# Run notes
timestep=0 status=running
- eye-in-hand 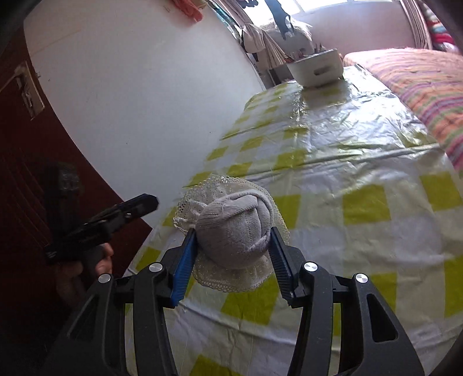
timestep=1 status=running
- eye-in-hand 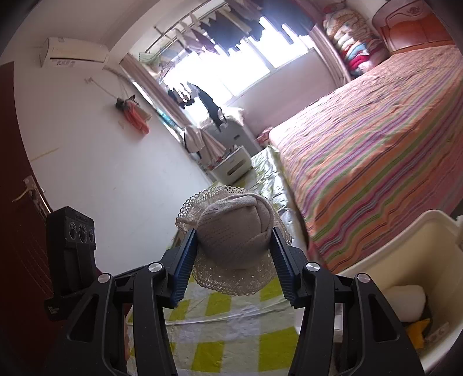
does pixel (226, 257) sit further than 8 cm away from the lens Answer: yes
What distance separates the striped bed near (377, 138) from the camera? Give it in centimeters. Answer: about 31.3 cm
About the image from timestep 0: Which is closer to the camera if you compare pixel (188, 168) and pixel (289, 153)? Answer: pixel (289, 153)
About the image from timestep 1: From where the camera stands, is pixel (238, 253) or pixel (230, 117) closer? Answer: pixel (238, 253)
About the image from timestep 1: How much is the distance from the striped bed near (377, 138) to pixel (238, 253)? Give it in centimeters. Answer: about 43.2 cm
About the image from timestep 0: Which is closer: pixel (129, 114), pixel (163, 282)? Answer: pixel (163, 282)
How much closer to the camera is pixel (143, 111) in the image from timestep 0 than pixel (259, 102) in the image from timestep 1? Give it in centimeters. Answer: 195.7 cm
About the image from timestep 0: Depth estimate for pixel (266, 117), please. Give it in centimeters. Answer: about 53.1 cm
